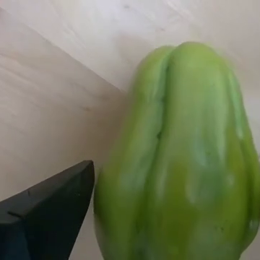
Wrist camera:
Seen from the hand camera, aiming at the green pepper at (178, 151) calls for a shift up.
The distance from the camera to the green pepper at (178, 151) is 3.4 inches.
